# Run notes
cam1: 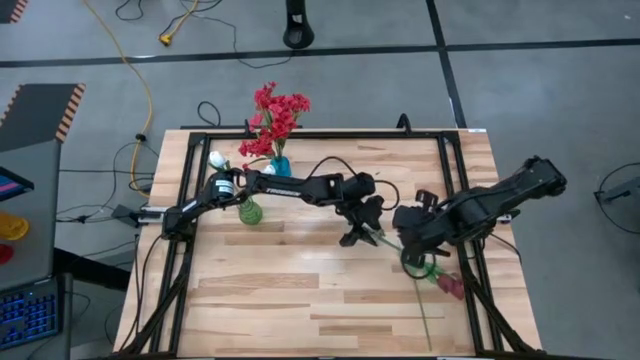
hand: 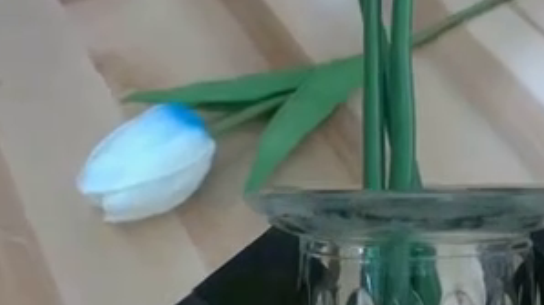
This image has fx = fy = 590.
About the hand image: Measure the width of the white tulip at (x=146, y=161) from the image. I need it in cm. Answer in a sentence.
I'd put it at 4.4 centimeters.
